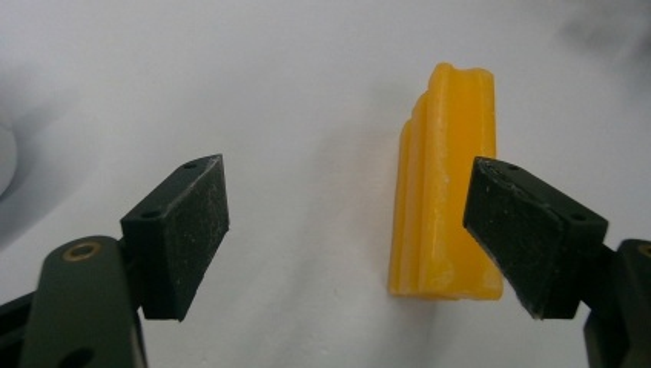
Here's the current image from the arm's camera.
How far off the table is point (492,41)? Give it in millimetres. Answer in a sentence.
Measured up from the table, point (492,41) is at 0 mm.
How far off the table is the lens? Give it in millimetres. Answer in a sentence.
The lens's height over the table is 196 mm.
